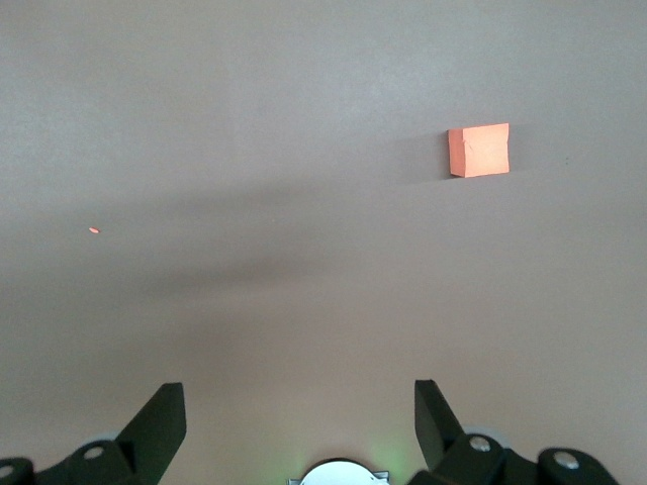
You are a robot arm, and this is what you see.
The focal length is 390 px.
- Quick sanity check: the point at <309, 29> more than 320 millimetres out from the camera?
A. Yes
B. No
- A. Yes
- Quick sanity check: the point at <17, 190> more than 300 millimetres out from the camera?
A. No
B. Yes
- B. Yes
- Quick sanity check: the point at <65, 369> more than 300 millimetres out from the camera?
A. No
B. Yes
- B. Yes
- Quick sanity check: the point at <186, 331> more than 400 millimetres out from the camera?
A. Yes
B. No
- A. Yes
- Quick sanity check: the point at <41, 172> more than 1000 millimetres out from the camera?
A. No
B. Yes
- A. No
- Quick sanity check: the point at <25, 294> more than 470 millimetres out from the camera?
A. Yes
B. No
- A. Yes
